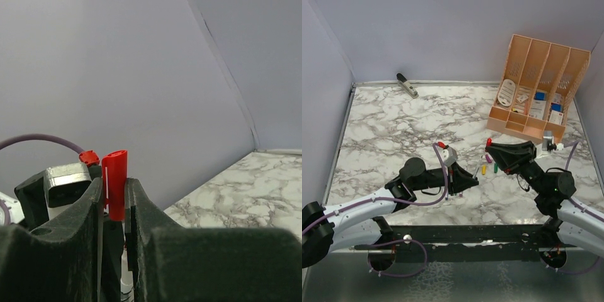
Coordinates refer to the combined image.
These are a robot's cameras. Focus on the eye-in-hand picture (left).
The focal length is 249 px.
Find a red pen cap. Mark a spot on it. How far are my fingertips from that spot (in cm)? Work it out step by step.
Where the fingertips would meet: at (116, 182), depth ≈ 14.9 cm
Red pen cap: at (114, 181), depth ≈ 14.0 cm
Ahead = object depth - fingertip depth = 14.0 - 14.9 = -0.9 cm
Right of the fingertips ≈ 0.0 cm
Down from the fingertips ≈ -0.2 cm
Distance = sqrt(ahead^2 + right^2 + down^2) = sqrt((-0.9)^2 + 0.0^2 + (-0.2)^2) = 0.9 cm
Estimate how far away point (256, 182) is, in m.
0.712
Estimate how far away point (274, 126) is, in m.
0.813
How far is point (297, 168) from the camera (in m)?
0.674
